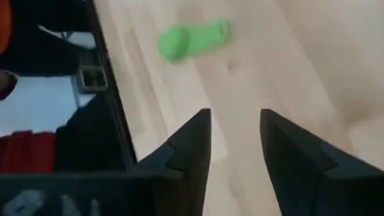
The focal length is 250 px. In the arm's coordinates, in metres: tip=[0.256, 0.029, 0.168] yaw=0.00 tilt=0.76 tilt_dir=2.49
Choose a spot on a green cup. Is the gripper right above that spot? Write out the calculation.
Green cup: pixel (190, 40)
Spot straight below the gripper: (334, 104)
Gap right in the image: about -0.191 m
Gap up in the image: about 0.089 m
Image right, in the arm's axes = (cos(yaw), sin(yaw)) = (cos(0.00), sin(0.00)) = (1.000, 0.000)
Image up, in the arm's axes = (-sin(yaw), cos(yaw)) = (0.000, 1.000)
Move = gap right * image right + gap up * image up = -0.191 * (1.000, 0.000) + 0.089 * (0.000, 1.000) = (-0.191, 0.089) m
Goal = tip + move = (0.256, 0.029) + (-0.191, 0.089) = (0.065, 0.118) m
Length of the move = sqrt((-0.191)^2 + 0.089^2) = 0.211 m
Lined up (within 0.02 m)? 0.211 >= 0.02, so no
